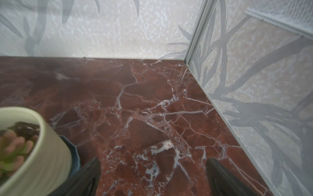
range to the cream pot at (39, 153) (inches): 4.3
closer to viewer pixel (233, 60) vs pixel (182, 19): pixel (233, 60)
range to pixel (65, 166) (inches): 6.2
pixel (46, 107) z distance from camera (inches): 9.9
